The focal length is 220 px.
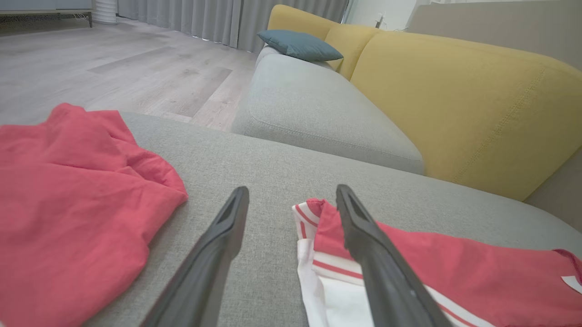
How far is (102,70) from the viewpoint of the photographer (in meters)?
1.316

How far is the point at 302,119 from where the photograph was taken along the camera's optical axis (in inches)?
22.36

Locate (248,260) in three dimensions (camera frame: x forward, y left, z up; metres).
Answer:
(0.182, 0.035, -0.071)

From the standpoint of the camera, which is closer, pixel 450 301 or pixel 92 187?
pixel 92 187

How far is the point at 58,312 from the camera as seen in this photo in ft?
0.353

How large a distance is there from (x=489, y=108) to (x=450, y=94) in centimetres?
14.4

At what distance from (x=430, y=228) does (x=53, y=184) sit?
1.197ft

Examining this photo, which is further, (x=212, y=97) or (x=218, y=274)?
(x=212, y=97)

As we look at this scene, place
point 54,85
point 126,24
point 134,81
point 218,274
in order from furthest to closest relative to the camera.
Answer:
1. point 126,24
2. point 134,81
3. point 54,85
4. point 218,274

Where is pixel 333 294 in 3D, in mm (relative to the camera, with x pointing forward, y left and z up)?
(159, -30, -87)

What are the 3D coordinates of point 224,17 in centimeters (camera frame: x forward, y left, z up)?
(299.1, 91.3, 215.5)

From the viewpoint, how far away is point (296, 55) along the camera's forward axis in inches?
56.26

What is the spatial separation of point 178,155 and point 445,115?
733 millimetres

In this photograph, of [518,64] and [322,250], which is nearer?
[322,250]

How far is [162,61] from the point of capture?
5.750 feet

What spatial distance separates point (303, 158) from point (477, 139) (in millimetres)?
505

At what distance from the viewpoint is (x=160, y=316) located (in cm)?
5.2

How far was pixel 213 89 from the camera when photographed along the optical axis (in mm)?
1560

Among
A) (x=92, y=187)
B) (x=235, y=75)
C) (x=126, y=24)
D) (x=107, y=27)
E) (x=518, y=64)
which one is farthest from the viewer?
(x=126, y=24)

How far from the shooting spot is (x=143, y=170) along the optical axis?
0.681 ft

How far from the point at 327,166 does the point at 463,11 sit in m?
1.347

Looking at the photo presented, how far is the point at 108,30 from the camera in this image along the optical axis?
2.157 metres

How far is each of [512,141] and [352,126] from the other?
38.9 cm
